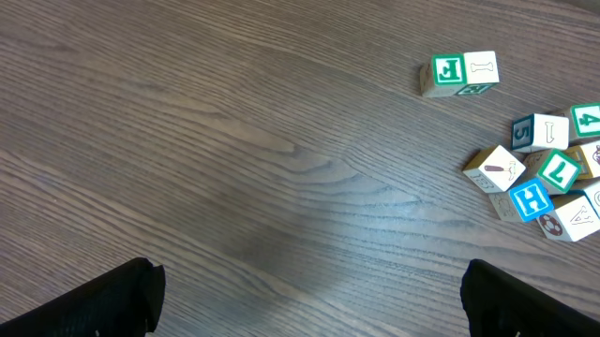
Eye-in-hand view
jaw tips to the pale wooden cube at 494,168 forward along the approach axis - 168 millimeters
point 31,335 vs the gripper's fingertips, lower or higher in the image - Lower
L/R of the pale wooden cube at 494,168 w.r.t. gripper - Right
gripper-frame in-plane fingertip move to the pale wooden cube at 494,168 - Right 170 millimeters, down 44 millimeters
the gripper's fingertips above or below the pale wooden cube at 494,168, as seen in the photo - Below
